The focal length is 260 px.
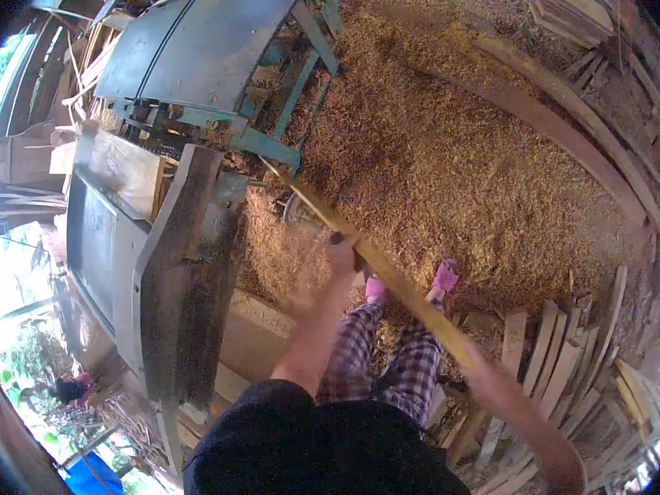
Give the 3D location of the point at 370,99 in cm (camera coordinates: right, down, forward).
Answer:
(18.4, -69.0, 102.5)

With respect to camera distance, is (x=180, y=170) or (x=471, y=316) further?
(x=471, y=316)

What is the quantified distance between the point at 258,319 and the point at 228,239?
3.058ft

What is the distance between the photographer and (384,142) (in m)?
1.053

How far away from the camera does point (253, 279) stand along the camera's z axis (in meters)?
1.329

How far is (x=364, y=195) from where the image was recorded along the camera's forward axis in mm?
1091

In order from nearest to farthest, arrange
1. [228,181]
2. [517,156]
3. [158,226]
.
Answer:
1. [158,226]
2. [228,181]
3. [517,156]

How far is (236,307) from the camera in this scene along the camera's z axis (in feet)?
4.254

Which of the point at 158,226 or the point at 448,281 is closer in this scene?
the point at 158,226

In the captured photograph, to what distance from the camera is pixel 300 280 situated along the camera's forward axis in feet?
4.260

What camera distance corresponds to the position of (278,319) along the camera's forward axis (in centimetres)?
129.7

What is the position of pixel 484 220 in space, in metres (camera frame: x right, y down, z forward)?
(0.700, -0.123, 0.994)

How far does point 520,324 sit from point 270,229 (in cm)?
135.0

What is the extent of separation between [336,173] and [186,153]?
0.822 m

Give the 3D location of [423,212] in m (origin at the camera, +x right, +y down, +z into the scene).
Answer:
(0.409, -0.155, 1.058)

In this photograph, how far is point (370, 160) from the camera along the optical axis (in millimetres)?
1072

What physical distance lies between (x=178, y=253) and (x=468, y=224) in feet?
3.571

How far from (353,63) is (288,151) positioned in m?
0.519

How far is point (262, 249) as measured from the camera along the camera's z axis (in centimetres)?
130.3

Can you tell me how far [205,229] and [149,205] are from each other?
7.89 inches

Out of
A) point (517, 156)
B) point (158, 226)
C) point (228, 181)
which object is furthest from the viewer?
point (517, 156)

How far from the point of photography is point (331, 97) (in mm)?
1013
